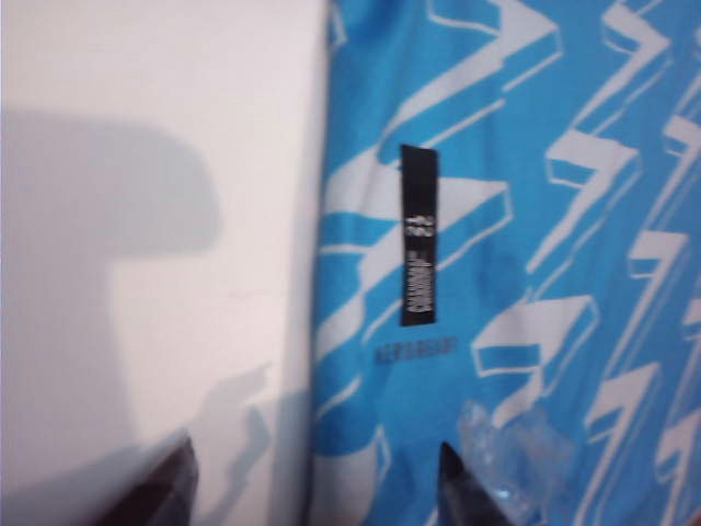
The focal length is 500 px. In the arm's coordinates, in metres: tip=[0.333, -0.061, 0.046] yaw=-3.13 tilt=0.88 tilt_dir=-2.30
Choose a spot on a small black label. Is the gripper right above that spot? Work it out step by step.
Small black label: pixel (420, 161)
Where the gripper would land: (244, 434)
Offset right in the image: about 0.051 m
Offset up in the image: about 0.075 m
Image right, in the arm's axes = (cos(yaw), sin(yaw)) = (cos(-3.13), sin(-3.13)) = (-1.000, -0.012)
Image up, in the arm's axes = (-sin(yaw), cos(yaw)) = (0.012, -1.000)
Move = offset right * image right + offset up * image up = 0.051 * (-1.000, -0.012) + 0.075 * (0.012, -1.000) = (-0.050, -0.076) m
Target = tip + move = (0.333, -0.061) + (-0.050, -0.076) = (0.283, -0.137) m
Length of the move = sqrt((-0.050)^2 + (-0.076)^2) = 0.091 m
Lined up (within 0.02 m)? 0.091 >= 0.02, so no
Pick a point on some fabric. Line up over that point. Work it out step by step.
Fabric: pixel (555, 109)
Where the gripper would land: (244, 434)
Offset right in the image: about 0.127 m
Offset up in the image: about 0.114 m
Image right, in the arm's axes = (cos(yaw), sin(yaw)) = (cos(-3.13), sin(-3.13)) = (-1.000, -0.012)
Image up, in the arm's axes = (-sin(yaw), cos(yaw)) = (0.012, -1.000)
Move = offset right * image right + offset up * image up = 0.127 * (-1.000, -0.012) + 0.114 * (0.012, -1.000) = (-0.126, -0.116) m
Target = tip + move = (0.333, -0.061) + (-0.126, -0.116) = (0.207, -0.177) m
Length of the move = sqrt((-0.126)^2 + (-0.116)^2) = 0.171 m
Lined up already (within 0.02 m)? 0.171 >= 0.02, so no
